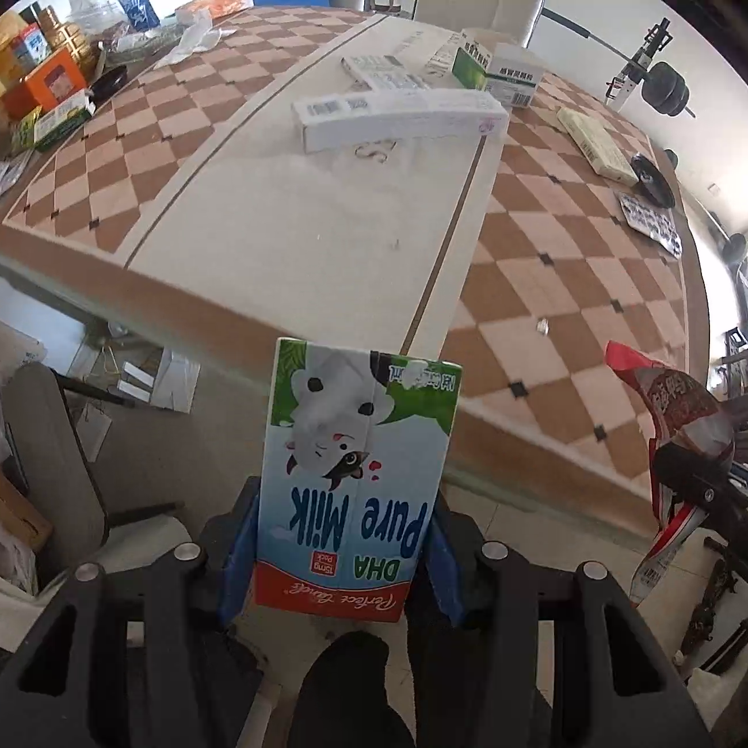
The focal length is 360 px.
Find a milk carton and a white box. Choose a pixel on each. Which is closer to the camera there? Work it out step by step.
Milk carton: pixel (359, 424), depth: about 8.8 cm
White box: pixel (334, 120), depth: about 23.2 cm
Depths: 8.8 < 23.2
Closer to the camera: milk carton
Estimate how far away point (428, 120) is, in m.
0.248
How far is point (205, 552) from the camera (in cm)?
7.2
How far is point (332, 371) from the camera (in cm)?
8.8
